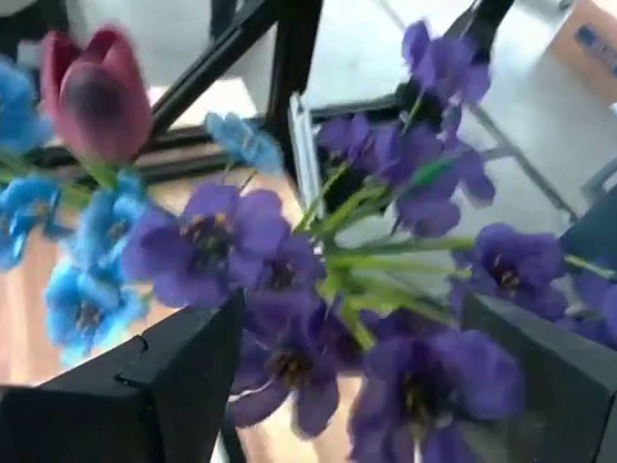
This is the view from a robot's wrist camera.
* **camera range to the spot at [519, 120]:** 218.9 cm.
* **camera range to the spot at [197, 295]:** 10.5 cm.
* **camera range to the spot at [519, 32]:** 273.8 cm.
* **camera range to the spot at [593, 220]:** 109.6 cm.
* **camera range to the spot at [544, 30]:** 281.1 cm.
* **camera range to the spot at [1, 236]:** 16.9 cm.
